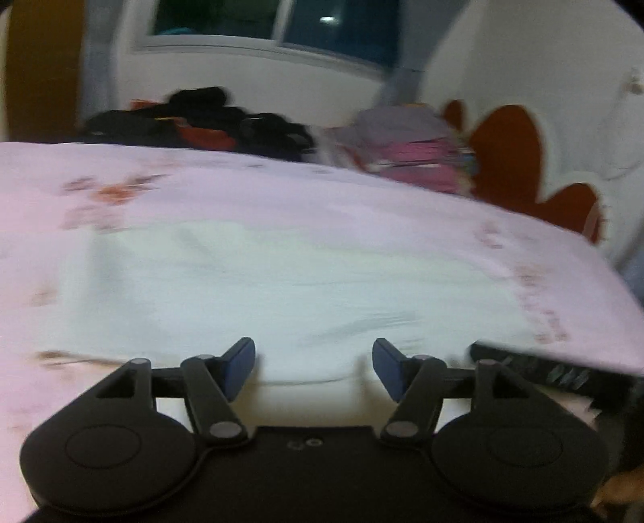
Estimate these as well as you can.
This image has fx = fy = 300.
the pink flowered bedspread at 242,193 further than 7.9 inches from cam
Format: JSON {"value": true}
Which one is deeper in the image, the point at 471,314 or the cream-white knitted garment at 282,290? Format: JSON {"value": "point at 471,314"}
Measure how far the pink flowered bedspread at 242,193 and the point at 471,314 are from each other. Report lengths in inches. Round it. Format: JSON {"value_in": 12}
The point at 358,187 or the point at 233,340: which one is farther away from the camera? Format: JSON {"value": "point at 358,187"}
